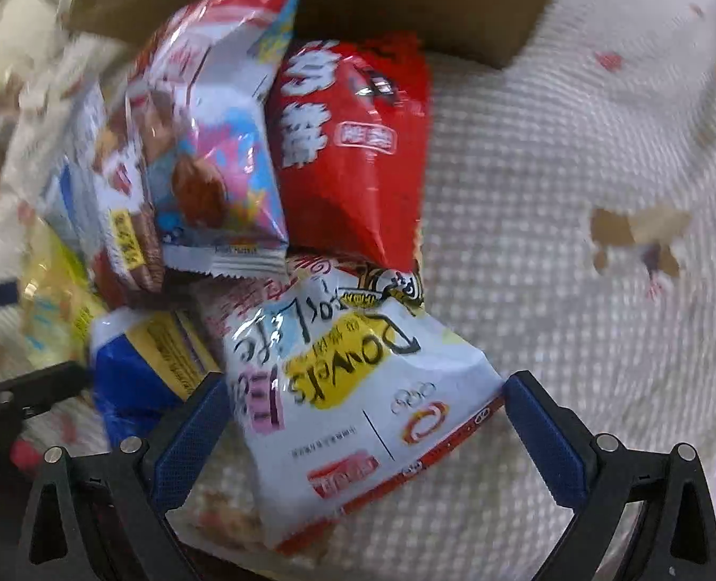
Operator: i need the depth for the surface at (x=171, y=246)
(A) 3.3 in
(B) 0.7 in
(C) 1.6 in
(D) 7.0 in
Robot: (A) 3.3 in
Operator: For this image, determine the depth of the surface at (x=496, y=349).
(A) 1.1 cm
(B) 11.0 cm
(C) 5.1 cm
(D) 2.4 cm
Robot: (B) 11.0 cm
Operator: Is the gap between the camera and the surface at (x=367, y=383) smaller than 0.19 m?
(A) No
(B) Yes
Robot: (B) Yes
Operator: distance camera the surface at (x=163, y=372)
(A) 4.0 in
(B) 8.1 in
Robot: (A) 4.0 in
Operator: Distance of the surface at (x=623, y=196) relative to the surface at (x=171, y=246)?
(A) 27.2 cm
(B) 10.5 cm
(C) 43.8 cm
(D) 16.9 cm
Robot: (D) 16.9 cm
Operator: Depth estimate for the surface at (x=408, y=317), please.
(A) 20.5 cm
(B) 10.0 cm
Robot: (B) 10.0 cm
